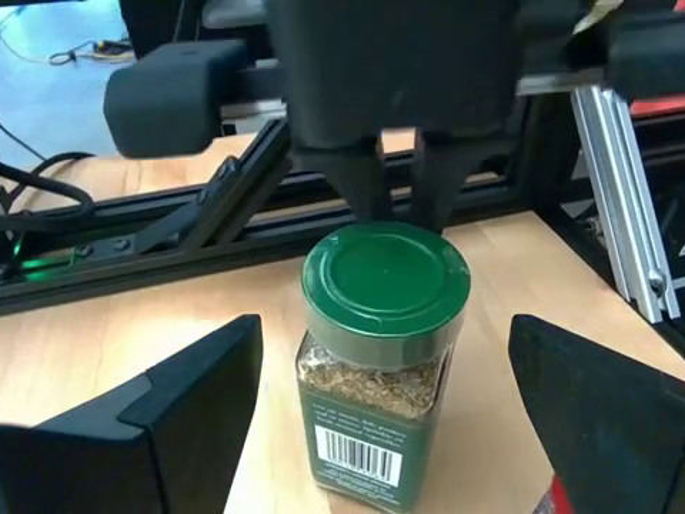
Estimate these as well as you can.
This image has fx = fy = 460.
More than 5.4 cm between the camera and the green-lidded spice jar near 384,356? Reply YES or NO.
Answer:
YES
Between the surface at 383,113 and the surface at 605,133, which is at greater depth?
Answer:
surface at 605,133
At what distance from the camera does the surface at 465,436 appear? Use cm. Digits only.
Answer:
19.9
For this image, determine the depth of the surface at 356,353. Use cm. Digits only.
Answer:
11.3
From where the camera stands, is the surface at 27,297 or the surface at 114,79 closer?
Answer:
surface at 114,79
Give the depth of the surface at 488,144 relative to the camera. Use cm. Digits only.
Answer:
14.1
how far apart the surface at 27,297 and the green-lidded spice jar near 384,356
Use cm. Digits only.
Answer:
24.1
